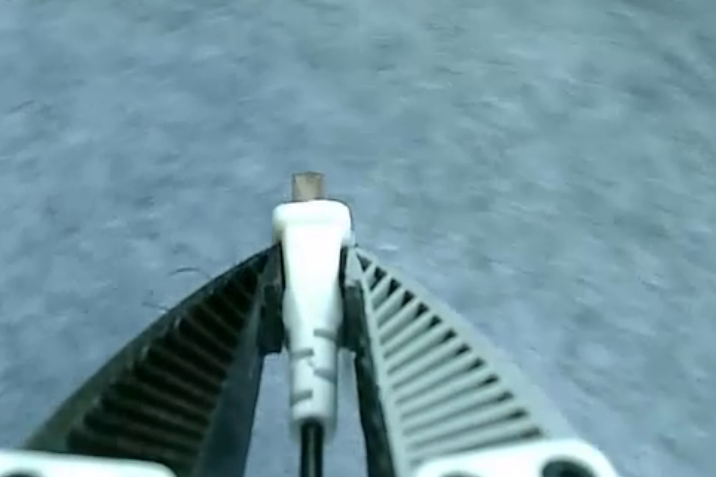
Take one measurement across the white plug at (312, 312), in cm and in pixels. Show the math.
Physical span ≈ 4.2 cm
Edges: (312, 199), (312, 419)
Apparent span = 419 − 199 = 220 px
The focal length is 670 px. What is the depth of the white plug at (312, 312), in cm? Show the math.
Depth = focal length × physical span ÷ apparent span = 670 × 4.2 ÷ 220 = 12.8 cm
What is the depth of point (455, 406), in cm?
8.7
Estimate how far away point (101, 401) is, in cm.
8.7
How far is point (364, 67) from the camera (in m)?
0.195
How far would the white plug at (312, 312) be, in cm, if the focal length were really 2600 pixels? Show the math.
Depth = focal length × physical span ÷ apparent span = 2600 × 4.2 ÷ 220 = 49.6 cm
